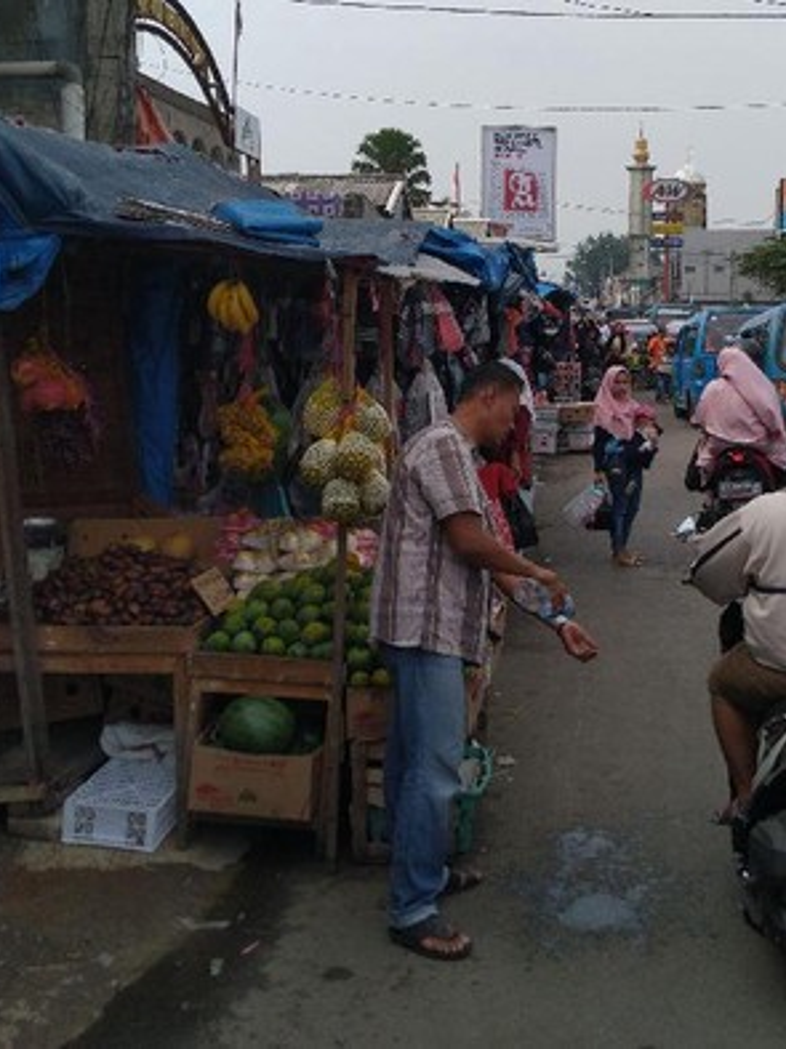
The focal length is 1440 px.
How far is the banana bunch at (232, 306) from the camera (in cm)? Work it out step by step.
Endpoints: (234, 278), (234, 333)
Real size ≈ 25.6 cm
Size in the image = 333 - 278 = 55 px
Distance = focal length · real size / size in the image = 1440 · 25.6 / 55 = 670.3 cm
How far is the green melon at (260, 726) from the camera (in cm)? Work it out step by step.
Endpoints: (215, 725), (297, 725)
Real size ≈ 30.1 cm
Size in the image = 297 - 215 = 82 px
Distance = focal length · real size / size in the image = 1440 · 30.1 / 82 = 528.6 cm
